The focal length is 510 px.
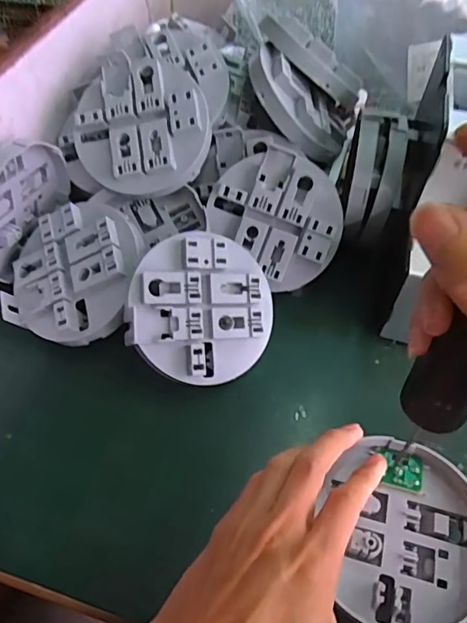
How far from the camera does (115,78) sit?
394mm

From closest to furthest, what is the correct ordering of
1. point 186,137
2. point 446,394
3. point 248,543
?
point 446,394, point 248,543, point 186,137

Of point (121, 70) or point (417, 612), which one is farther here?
point (121, 70)

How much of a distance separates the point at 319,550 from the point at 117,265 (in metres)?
0.214

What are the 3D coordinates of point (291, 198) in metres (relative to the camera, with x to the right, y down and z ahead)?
(0.043, -0.084, 0.384)

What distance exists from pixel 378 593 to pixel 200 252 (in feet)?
0.739

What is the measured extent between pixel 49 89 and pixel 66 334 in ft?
0.672

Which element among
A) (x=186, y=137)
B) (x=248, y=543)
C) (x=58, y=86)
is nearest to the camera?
(x=248, y=543)

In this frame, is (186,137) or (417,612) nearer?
(417,612)

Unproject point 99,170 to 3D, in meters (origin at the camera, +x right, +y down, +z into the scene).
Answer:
(-0.104, -0.108, 0.395)

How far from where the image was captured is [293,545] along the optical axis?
0.253 m

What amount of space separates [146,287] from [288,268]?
0.384 ft

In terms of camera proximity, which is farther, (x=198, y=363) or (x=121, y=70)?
(x=121, y=70)

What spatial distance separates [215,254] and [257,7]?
315 millimetres

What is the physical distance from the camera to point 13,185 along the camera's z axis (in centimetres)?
36.9

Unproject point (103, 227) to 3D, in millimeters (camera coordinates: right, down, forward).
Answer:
(-91, -58, 357)

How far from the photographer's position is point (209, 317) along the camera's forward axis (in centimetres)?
34.6

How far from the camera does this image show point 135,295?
334mm

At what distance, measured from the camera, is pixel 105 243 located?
0.354 m

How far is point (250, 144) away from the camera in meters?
0.404

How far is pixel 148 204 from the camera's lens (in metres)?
0.406

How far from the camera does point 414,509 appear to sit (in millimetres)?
301

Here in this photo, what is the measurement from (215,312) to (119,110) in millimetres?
173
